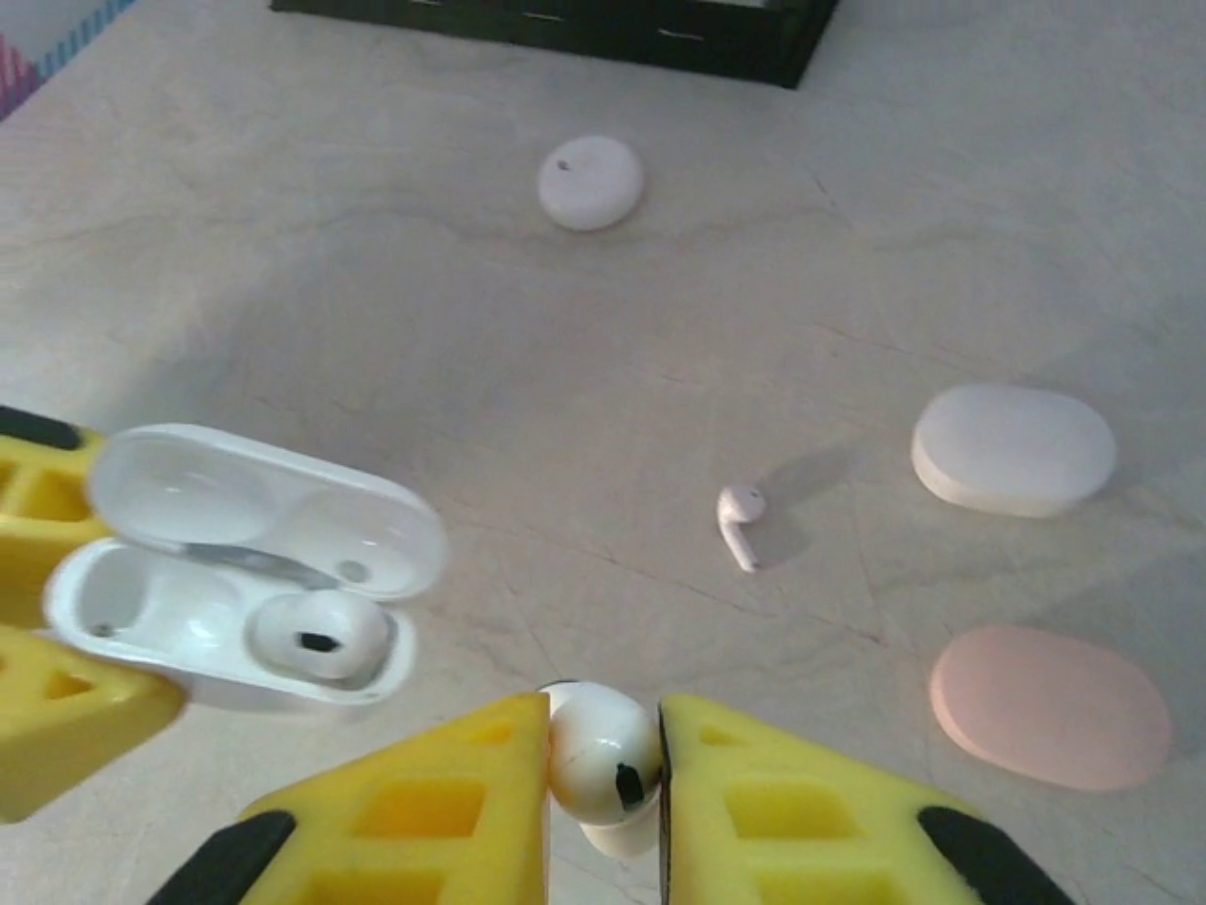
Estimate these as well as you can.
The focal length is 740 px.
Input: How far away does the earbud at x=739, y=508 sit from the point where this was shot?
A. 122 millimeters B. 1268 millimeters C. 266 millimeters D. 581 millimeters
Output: C.
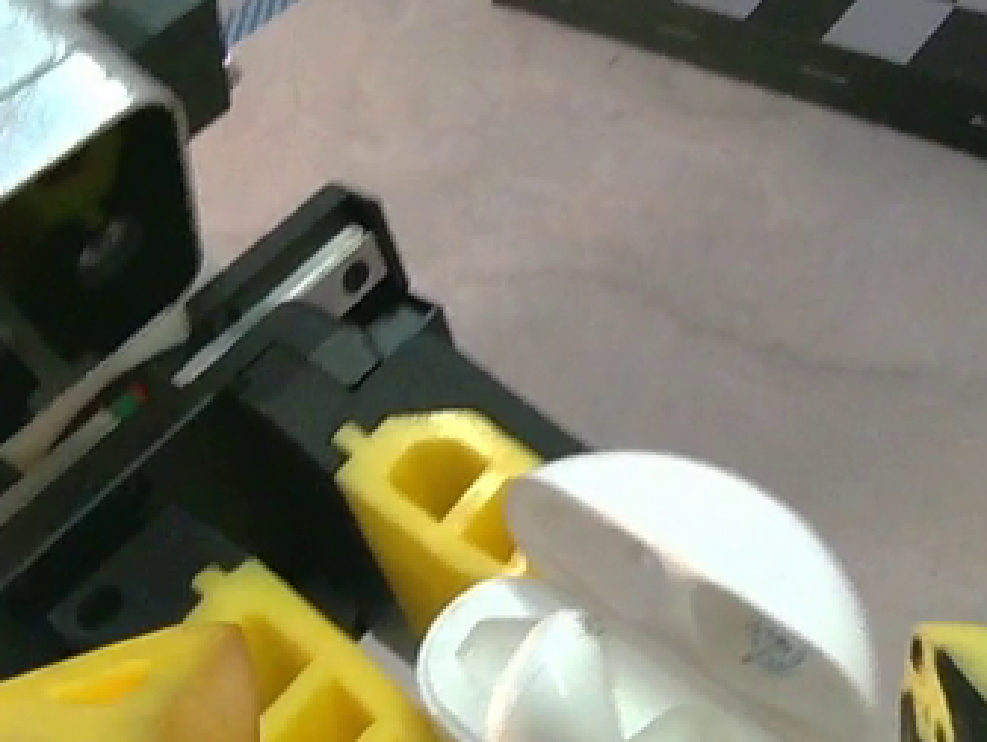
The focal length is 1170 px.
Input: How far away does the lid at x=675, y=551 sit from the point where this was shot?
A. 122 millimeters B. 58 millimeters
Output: A.
